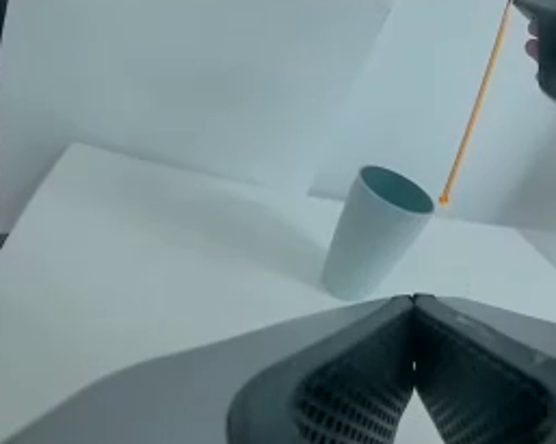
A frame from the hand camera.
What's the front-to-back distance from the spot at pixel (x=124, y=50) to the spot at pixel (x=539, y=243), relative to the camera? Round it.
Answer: approximately 63 cm
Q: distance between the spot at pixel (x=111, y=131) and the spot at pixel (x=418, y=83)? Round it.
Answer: approximately 51 cm
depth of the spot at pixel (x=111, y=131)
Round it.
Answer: approximately 38 cm
